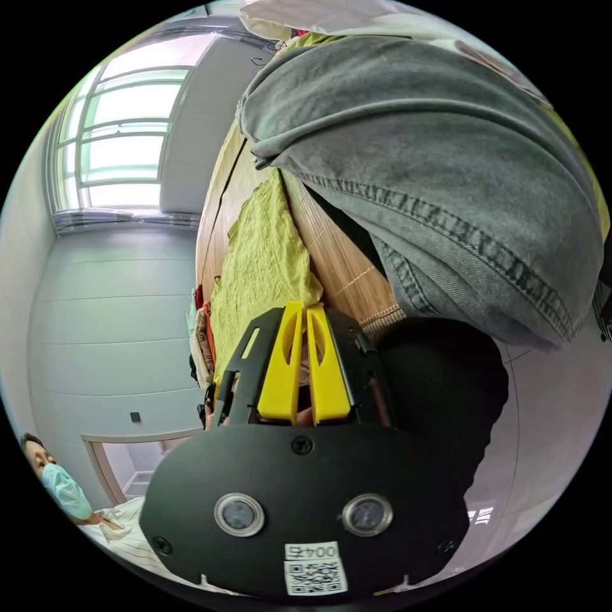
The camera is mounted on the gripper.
Given point (287, 188) and point (192, 222), return the one farther from the camera.
Point (192, 222).

Determine the distance from point (287, 188) to point (185, 176). Roughly is fine.
About 245 centimetres.

Depth to point (204, 182), please. Roughly is fine.
About 171 centimetres.

Has point (365, 252) got more than 8 centimetres of space between it and the camera?
Yes.

How much is the distance from point (403, 364) to point (192, 222)? Roughly is fine.
About 302 centimetres.

What's the distance from my viewpoint to point (185, 176)? Roughly is fine.
About 151 centimetres.

Can you tell how far point (403, 364) is from the camera? Roughly is fine.
About 12 centimetres.

